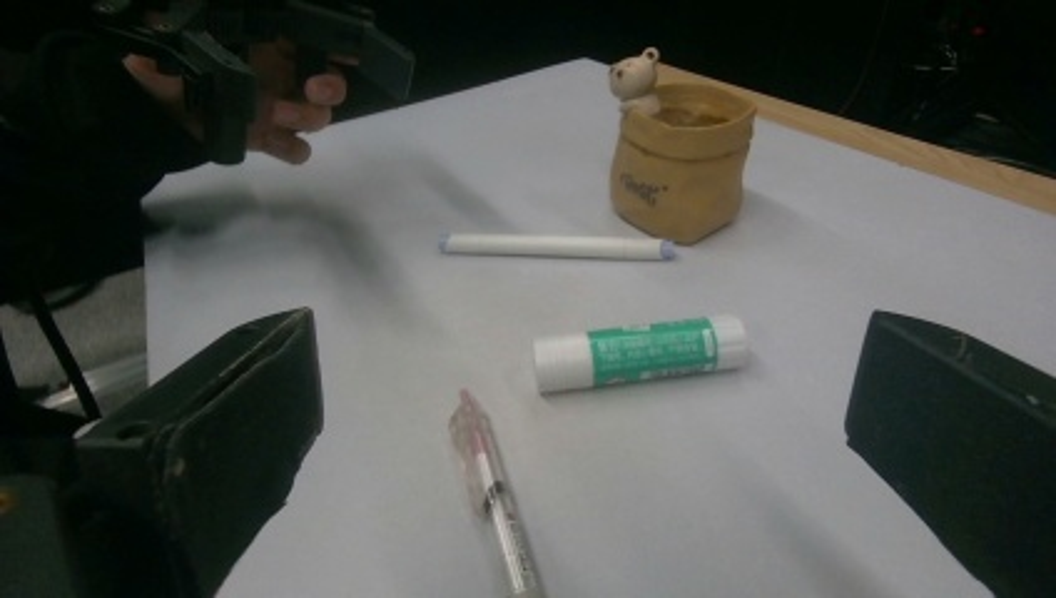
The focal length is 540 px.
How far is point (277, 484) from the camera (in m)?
0.073
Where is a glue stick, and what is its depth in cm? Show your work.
Pixel: (666, 350)
Endpoints: (537, 366), (745, 338)
Apparent span = √((745 − 537)² + (366 − 338)²) = 210 px
True span ≈ 9.4 cm
Depth = focal length × true span / apparent span = 540 × 9.4 / 210 = 24.2 cm
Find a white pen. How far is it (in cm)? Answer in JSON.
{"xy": [544, 245], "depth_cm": 33.5}
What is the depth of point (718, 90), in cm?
33.2
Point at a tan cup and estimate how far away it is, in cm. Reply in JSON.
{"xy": [676, 190], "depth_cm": 31.6}
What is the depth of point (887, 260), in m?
0.311
